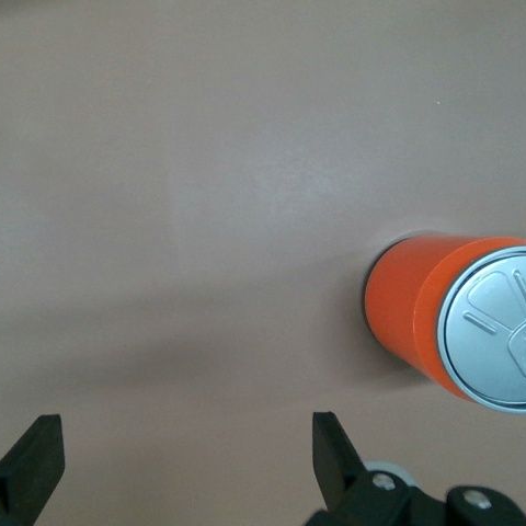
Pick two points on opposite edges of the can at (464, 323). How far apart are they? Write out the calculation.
Physical span ≈ 16.5 cm
Edge pixels: (464, 237), (464, 397)
Apparent span = 397 - 237 = 160 px
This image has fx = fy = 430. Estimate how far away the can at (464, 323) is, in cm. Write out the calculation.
Depth = focal length * physical span / apparent span = 430 * 16.5 / 160 = 44.3 cm
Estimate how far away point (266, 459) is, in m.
0.63
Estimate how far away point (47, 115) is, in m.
0.59
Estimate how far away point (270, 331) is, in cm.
61.2
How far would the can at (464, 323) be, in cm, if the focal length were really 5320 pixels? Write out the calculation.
Depth = focal length * physical span / apparent span = 5320 * 16.5 / 160 = 548.6 cm
